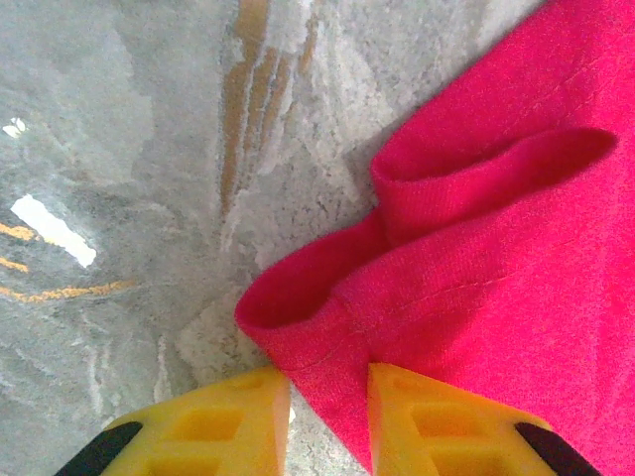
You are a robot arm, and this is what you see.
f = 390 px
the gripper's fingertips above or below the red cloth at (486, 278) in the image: below
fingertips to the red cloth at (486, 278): 0.04 meters
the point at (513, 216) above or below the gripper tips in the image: above
